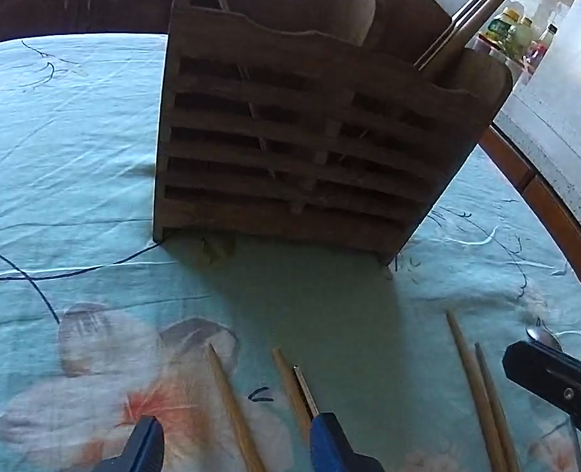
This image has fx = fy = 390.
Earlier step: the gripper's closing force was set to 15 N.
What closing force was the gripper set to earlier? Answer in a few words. 15 N
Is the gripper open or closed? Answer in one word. Open
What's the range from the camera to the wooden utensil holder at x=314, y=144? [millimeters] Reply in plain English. About 186 mm.
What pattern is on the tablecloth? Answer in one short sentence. It has large, pale flowers with reddish-orange centres on a blue-green background.
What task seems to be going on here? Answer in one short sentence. The gripper seems to be picking up thin sticks from the table, perhaps to put them in the wooden holder.
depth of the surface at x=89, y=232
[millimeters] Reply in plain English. Close to 189 mm.
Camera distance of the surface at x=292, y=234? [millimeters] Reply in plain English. Around 226 mm.
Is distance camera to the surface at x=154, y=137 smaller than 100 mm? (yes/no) no
